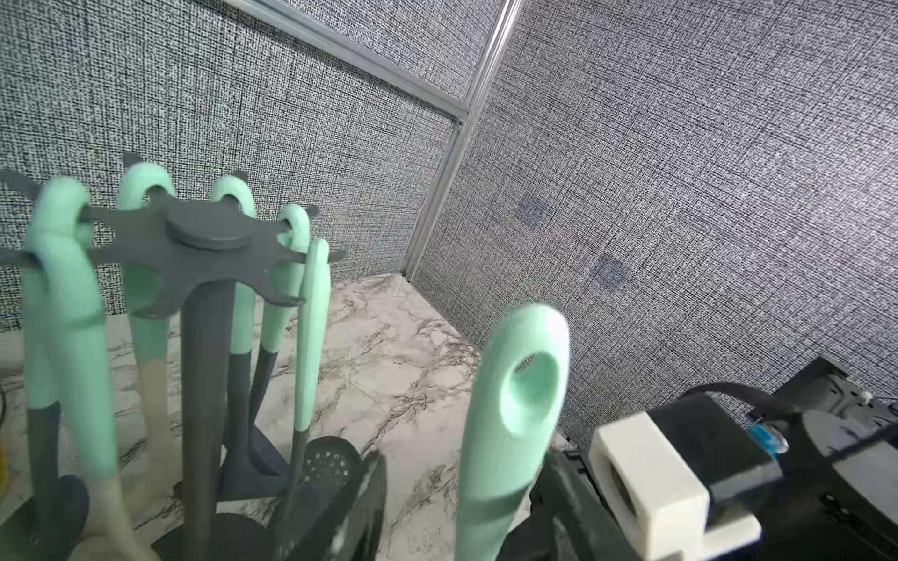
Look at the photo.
> what correction lines the end effector up with the kitchen utensil rack at (x=213, y=237)? horizontal and vertical
(Unit: centimeters) Count right and down as positive.
(-9.1, -5.1)
> Ignoring left-right and up-down, how far ahead of the fingers along the gripper's pointing direction is the kitchen utensil rack at (x=213, y=237)? (Unit: centimeters)
4.9
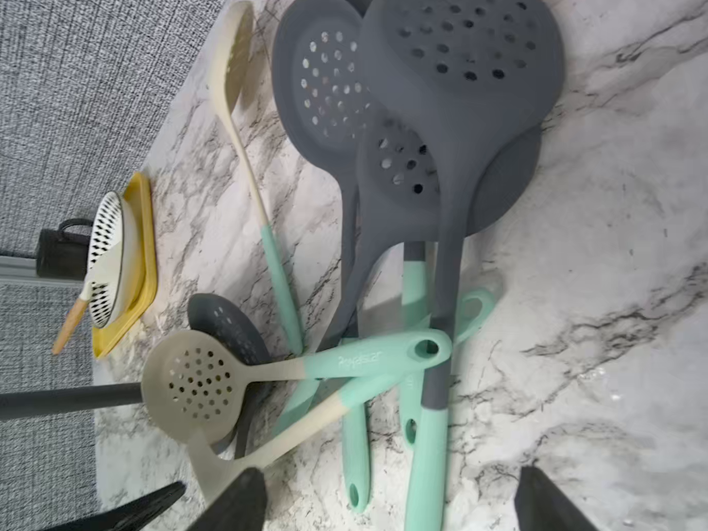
> what correction lines the end effector up with the mint handle at (x=420, y=529)? horizontal and vertical
(Unit: centimeters) Use signs: + is right and down.
(1.6, 11.5)
> Ignoring left-right and up-down, how far ahead of the fingers along the gripper's pointing direction is the mint handle at (x=420, y=529)? (Unit: centimeters)
6.0
